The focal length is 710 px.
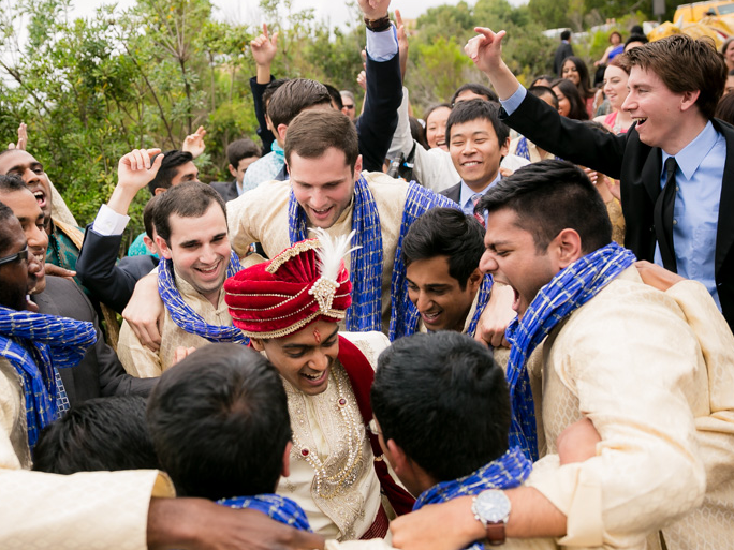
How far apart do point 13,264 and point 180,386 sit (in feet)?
3.12

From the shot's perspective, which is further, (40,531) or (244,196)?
(244,196)

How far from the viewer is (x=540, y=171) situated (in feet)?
7.70

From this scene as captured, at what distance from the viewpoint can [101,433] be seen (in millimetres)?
1896

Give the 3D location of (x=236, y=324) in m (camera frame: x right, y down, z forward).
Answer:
(-0.43, 0.16, 2.30)

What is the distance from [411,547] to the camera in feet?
5.35

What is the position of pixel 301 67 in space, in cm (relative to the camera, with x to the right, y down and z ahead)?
(-123, -383, 1323)

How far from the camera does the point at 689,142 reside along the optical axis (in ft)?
10.8

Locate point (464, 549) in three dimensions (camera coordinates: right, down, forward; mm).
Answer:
(223, 633, 1630)

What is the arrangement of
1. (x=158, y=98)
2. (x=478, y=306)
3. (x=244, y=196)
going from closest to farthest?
(x=478, y=306)
(x=244, y=196)
(x=158, y=98)

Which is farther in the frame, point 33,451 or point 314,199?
point 314,199

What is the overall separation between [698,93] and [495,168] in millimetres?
1370

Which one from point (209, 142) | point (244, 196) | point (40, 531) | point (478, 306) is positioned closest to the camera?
point (40, 531)

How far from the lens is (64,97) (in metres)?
5.58

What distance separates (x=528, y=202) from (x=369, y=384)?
793mm

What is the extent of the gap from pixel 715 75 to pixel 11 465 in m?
3.13

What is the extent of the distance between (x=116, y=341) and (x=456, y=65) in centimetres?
1557

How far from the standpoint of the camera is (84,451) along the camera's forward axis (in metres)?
1.86

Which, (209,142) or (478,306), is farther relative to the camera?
(209,142)

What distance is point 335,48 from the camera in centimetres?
1476

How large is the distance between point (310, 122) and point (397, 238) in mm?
694

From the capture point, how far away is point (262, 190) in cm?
356

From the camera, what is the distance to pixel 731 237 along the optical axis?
3127mm
